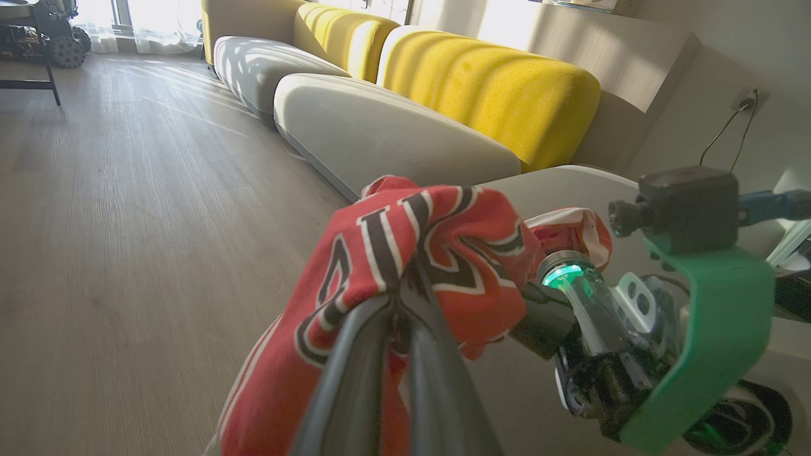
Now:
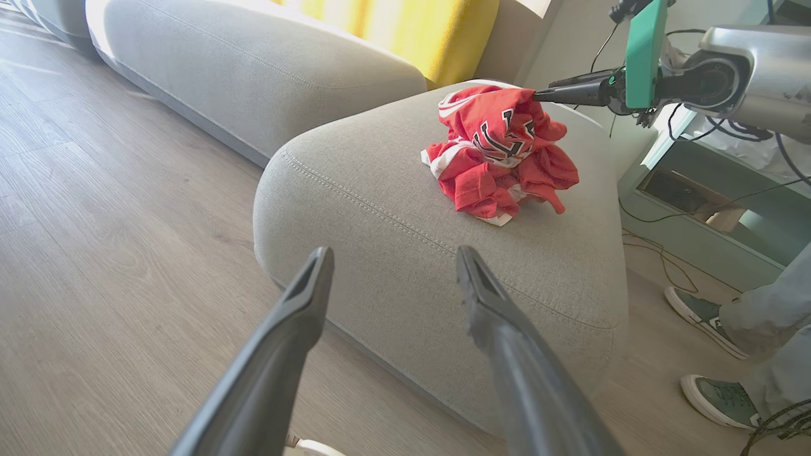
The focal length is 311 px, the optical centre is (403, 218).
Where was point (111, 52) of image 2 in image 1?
[285, 126]
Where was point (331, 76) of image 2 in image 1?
[436, 160]
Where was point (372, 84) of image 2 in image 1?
[469, 167]
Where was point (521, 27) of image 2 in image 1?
[624, 119]
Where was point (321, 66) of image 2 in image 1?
[430, 151]
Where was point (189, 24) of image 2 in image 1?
[342, 114]
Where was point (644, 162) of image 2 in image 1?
[767, 266]
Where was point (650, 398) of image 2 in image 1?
out of view
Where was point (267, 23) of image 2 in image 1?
[395, 115]
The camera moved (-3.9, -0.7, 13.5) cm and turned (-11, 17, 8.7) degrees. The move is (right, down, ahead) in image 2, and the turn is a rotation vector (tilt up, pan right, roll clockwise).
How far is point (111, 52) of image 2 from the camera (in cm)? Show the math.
Match in image 1: (285, 126)
Lens distortion: too large to triangulate
Depth ≈ 99.0 cm
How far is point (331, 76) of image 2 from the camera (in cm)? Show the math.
Match in image 1: (436, 160)
Lens distortion: small
With the camera's turn undone = (436, 160) rotated by (11, -17, -8.7) degrees = (327, 96)
Parallax in y = 96 - 76 = 20 px
Pixels from centre = 96 - 218 = -122 px
Depth = (focal length * move down - pixels from centre * move ahead) / parallax = (311 * (-0.7) - (-122) * 13.5) / 20 = (-217.7 - (-1647)) / 20 = 1429.3 / 20 = 71.5 cm
